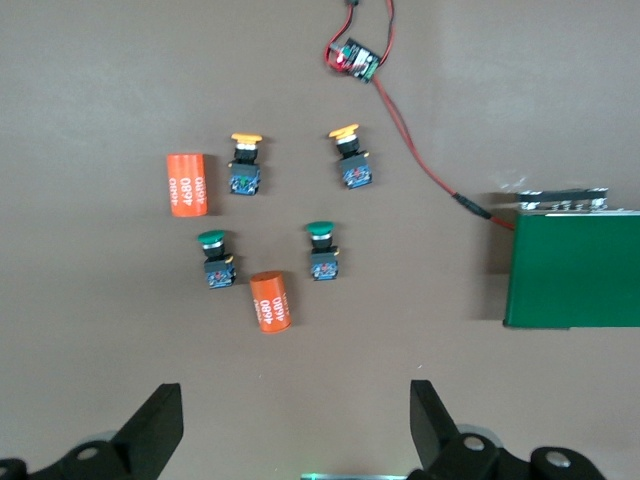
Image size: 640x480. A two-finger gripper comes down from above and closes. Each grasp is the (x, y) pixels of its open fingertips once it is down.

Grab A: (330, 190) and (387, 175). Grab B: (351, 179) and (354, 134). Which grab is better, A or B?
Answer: A

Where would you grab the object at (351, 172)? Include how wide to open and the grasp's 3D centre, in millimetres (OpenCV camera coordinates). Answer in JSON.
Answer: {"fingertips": [[332, 164], [374, 149]], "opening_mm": 59, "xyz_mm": [40, -116, 515]}

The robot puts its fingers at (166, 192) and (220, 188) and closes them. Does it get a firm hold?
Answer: Yes

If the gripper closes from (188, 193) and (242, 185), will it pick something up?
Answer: No

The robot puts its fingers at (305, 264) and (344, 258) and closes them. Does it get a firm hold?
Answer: Yes

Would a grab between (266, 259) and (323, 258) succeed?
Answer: No

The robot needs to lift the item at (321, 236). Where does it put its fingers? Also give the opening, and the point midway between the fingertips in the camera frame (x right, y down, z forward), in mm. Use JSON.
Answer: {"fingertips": [[303, 251], [344, 248]], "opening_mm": 58, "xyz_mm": [2, 8, 548]}

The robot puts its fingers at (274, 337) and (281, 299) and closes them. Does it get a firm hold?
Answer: No

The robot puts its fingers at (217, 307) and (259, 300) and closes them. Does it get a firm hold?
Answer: No

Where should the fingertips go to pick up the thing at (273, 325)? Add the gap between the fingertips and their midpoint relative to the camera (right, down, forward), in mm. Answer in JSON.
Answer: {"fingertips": [[252, 302], [294, 295]], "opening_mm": 64, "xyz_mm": [-73, 80, 565]}

